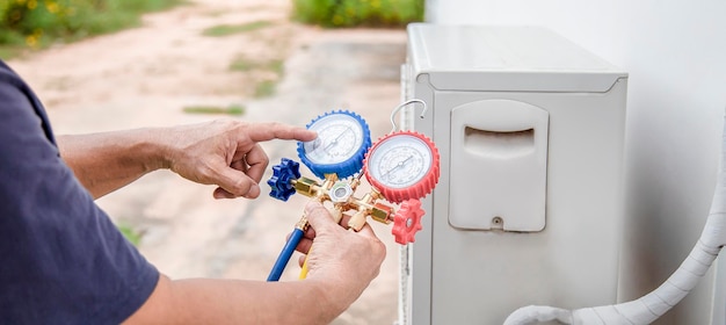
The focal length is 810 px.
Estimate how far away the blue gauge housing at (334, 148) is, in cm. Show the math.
Opposite edges: (296, 144), (371, 144)
Actual size ≈ 9.4 cm
Apparent size = 371 - 296 = 75 px
Depth = focal length · actual size / apparent size = 810 · 9.4 / 75 = 101.5 cm
